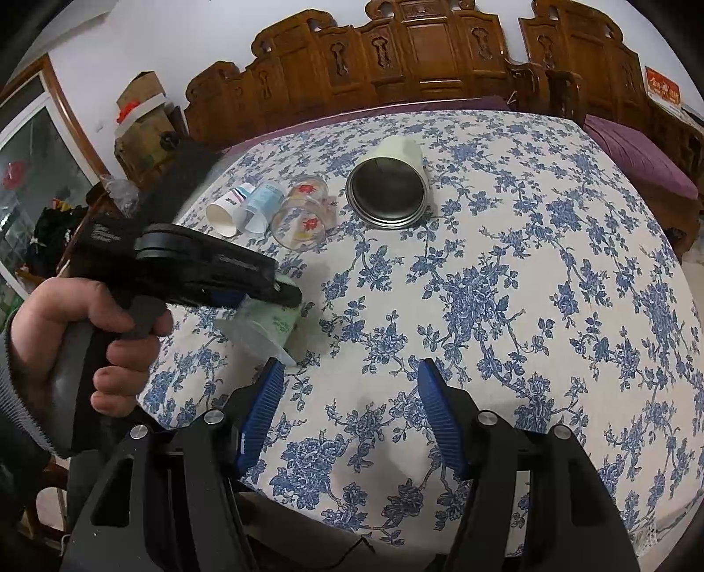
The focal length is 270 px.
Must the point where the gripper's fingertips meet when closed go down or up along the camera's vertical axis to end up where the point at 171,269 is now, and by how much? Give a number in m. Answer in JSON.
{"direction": "up", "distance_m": 0.051}

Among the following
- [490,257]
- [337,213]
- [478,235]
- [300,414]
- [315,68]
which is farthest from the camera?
[315,68]

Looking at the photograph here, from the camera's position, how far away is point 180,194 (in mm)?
132

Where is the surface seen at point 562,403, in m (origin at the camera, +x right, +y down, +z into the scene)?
(0.158, 0.080, 0.144)

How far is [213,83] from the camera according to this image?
121.6 centimetres

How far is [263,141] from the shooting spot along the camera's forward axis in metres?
1.263

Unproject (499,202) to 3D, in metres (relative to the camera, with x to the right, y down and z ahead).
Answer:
(0.187, -0.119, 0.287)

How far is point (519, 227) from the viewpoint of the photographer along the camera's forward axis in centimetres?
25.5

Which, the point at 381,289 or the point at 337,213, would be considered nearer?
the point at 381,289

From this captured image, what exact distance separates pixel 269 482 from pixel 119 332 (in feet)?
0.519

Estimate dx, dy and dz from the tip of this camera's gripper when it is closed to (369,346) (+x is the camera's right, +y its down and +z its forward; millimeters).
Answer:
(15, 5, 98)

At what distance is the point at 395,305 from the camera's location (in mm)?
244

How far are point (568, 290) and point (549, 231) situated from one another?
8.3cm

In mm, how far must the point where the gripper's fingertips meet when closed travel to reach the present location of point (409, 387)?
86

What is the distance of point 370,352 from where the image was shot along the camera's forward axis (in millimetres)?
223

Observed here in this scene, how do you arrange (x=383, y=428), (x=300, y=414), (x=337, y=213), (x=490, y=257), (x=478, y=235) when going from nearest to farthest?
1. (x=383, y=428)
2. (x=300, y=414)
3. (x=490, y=257)
4. (x=478, y=235)
5. (x=337, y=213)

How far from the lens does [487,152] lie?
368mm

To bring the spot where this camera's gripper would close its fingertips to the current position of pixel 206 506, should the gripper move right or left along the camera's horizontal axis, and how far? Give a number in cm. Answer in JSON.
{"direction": "left", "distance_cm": 3.2}

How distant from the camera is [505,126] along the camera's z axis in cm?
42.5

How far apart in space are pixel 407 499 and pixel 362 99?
147.2 centimetres

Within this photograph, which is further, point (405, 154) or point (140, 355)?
point (405, 154)

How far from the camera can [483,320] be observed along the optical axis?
208 mm

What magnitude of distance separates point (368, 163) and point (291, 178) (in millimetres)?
273

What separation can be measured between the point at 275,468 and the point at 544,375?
0.224m

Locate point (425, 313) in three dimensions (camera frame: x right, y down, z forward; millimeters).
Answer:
(65, 14, 230)

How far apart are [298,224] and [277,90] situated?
1.390 m

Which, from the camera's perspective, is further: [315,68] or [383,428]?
[315,68]
